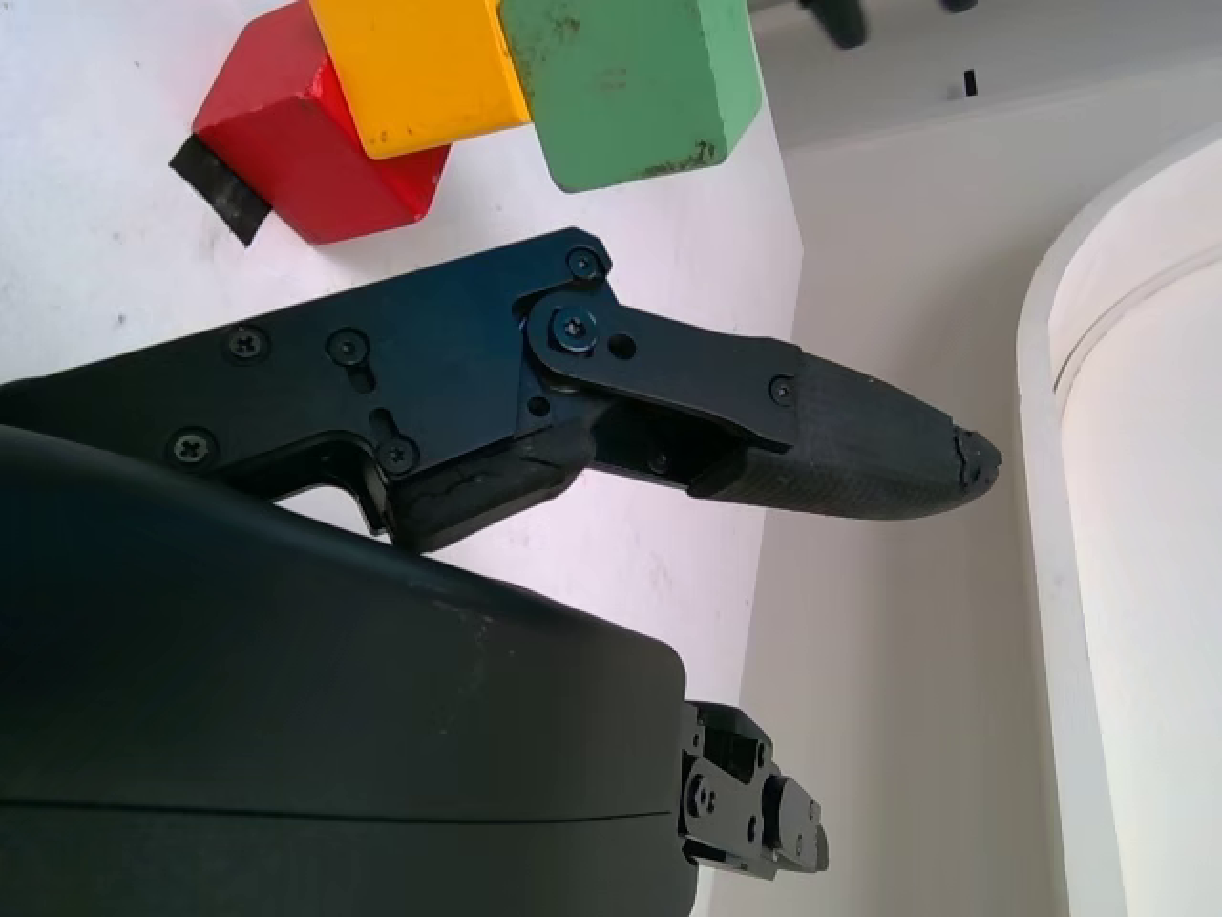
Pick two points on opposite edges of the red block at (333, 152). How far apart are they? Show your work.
Actual size ≈ 6.8 cm
Opposite edges: (233, 51), (403, 224)
Size in the image = √((403 - 233)² + (224 - 51)²) = 243 px
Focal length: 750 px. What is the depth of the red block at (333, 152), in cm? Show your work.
Depth = focal length × actual size / size in the image = 750 × 6.8 / 243 = 21.0 cm
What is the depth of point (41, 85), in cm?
17.9
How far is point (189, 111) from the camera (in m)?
0.21
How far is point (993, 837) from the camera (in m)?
0.55
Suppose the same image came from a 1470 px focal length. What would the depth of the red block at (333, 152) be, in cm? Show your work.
Depth = focal length × actual size / size in the image = 1470 × 6.8 / 243 = 41.1 cm
